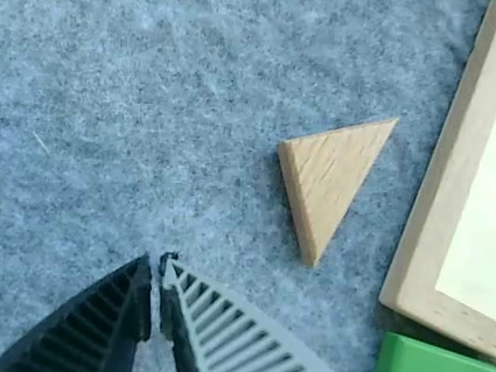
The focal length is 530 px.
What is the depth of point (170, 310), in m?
0.12
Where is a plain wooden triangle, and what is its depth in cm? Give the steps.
Position in the image: (333, 179)
Opposite edges: (278, 150), (355, 193)
Size in the image = √((355 − 278)² + (193 − 150)²) = 88 px
Real size ≈ 2.4 cm
Depth = focal length × real size / size in the image = 530 × 2.4 / 88 = 14.5 cm
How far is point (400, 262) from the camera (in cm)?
14.4
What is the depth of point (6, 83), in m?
0.14
